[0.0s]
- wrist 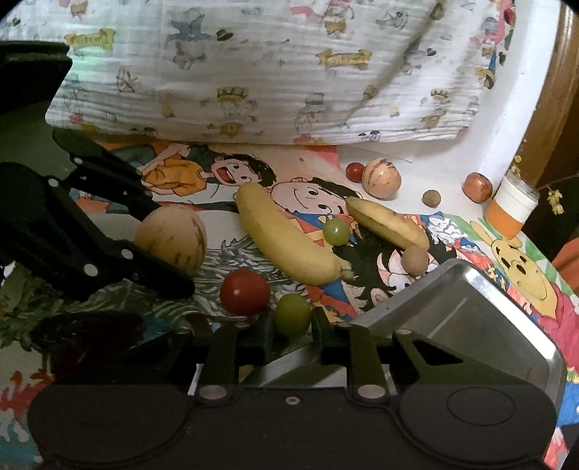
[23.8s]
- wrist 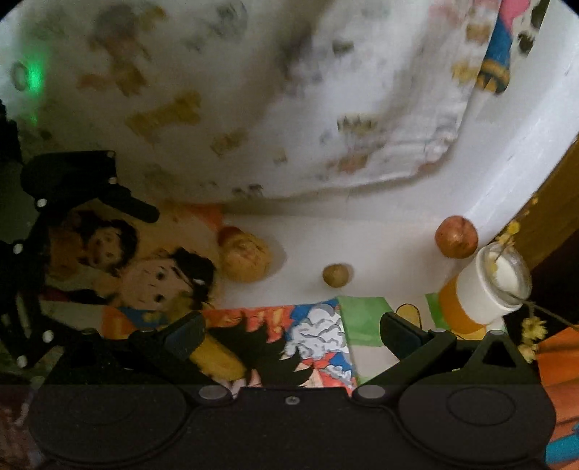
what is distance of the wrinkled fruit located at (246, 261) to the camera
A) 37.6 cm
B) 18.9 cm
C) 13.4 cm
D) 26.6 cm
D
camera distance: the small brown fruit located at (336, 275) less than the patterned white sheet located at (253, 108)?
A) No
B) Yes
A
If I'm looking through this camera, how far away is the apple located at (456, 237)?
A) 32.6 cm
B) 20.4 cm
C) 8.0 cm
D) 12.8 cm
A
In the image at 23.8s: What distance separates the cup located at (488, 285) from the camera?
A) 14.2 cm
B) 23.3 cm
B
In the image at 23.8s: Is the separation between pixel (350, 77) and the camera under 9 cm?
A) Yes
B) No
B
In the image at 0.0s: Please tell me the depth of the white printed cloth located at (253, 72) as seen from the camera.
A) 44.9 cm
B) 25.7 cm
B
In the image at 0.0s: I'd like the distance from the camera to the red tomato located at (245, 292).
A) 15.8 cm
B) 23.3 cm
A
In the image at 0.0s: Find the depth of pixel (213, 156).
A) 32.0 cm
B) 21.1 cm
A
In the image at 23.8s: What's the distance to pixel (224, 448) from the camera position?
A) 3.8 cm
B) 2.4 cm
A
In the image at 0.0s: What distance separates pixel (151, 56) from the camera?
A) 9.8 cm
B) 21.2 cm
B
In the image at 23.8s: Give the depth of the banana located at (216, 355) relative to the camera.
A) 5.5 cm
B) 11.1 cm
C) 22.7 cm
C
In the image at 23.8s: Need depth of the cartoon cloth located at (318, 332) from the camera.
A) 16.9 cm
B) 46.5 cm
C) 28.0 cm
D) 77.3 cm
C
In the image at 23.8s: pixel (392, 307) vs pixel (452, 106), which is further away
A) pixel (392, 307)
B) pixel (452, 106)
A
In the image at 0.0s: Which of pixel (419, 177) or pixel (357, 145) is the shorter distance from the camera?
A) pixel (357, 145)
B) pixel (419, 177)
A
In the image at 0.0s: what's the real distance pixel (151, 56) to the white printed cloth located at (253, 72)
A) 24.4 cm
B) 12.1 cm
B
